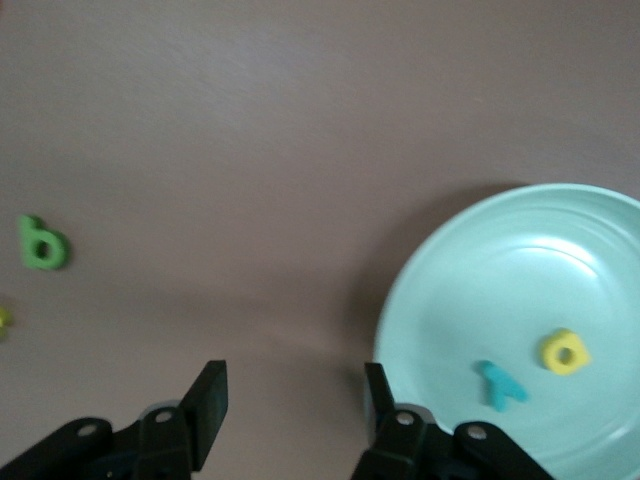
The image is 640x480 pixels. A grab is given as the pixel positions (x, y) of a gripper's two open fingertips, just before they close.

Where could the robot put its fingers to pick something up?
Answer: [[11, 240], [85, 240]]

